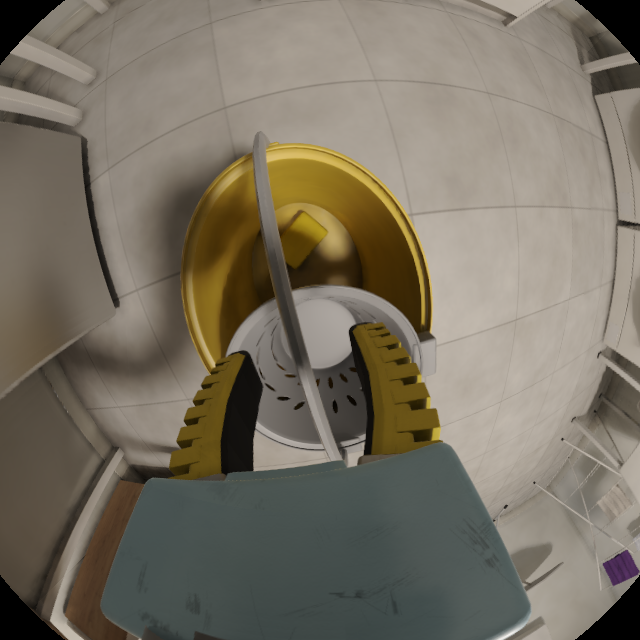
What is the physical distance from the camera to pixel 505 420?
0.747 meters

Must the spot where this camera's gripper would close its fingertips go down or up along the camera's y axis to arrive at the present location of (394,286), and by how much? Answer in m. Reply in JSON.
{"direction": "up", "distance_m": 0.073}

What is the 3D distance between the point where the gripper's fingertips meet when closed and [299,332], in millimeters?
22

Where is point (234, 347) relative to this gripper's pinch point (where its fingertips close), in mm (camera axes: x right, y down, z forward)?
(-77, 3, 101)

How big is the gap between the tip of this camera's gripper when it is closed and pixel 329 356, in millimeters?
262

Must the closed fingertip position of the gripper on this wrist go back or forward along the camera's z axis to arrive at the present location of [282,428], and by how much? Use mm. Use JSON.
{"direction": "forward", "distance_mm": 161}

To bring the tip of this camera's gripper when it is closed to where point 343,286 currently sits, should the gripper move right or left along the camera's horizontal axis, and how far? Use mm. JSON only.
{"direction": "right", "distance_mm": 31}

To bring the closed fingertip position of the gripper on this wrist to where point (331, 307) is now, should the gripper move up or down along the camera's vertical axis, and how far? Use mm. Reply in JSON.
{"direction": "up", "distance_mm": 43}

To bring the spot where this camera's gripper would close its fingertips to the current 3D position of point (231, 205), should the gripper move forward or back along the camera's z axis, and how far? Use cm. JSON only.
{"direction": "forward", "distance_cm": 12.0}

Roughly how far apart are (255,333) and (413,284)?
0.628 ft

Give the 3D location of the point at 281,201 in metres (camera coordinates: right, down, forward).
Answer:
(-0.068, -0.210, 0.399)

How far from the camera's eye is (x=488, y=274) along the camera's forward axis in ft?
1.716

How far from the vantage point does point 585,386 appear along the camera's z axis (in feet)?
2.576

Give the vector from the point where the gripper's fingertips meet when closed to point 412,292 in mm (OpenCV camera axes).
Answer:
(123, -58, 148)

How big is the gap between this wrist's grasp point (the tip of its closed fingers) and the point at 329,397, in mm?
240

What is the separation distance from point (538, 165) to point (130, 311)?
1.197m

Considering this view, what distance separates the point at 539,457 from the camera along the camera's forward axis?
0.985 meters

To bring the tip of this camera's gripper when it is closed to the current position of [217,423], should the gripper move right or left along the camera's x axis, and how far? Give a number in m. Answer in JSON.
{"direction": "left", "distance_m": 0.029}

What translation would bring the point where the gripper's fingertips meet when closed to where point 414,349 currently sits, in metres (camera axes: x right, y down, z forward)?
(0.111, 0.007, 0.113)

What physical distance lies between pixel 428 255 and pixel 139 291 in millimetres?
686
